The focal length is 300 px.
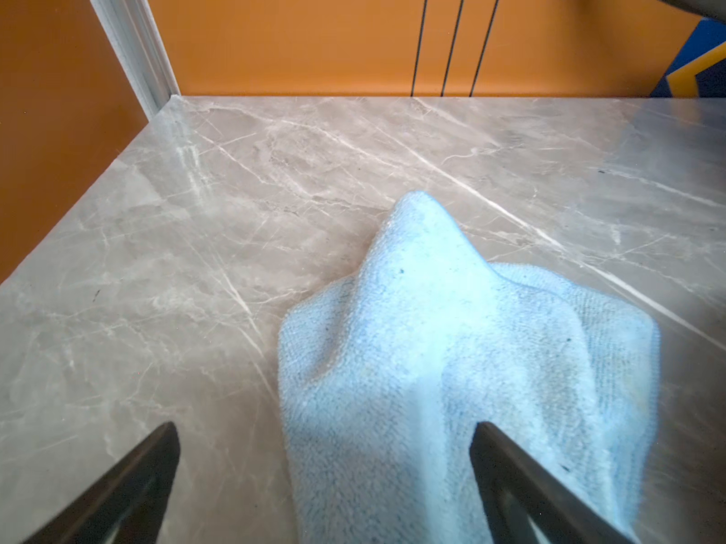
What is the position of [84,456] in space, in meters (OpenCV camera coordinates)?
(-0.136, 0.084, 0.134)

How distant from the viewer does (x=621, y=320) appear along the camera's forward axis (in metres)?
0.185

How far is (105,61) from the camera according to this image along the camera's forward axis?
310 millimetres

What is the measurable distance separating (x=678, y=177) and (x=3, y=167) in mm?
559

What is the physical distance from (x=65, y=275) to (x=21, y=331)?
42 mm

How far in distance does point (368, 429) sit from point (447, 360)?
0.177 ft

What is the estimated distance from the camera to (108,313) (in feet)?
0.586

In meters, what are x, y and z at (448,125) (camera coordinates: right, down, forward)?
(0.085, -0.141, 0.323)

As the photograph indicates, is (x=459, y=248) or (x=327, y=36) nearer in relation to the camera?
(x=459, y=248)

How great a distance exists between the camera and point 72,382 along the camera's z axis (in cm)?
15.3

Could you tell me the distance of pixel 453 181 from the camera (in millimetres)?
268

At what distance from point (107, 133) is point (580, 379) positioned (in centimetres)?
47.1

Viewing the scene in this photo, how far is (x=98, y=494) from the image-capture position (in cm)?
5.9

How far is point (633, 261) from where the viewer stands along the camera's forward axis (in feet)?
0.730

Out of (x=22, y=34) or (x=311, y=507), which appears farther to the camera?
(x=22, y=34)

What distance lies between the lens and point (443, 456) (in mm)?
133

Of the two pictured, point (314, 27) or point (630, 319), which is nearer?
point (630, 319)
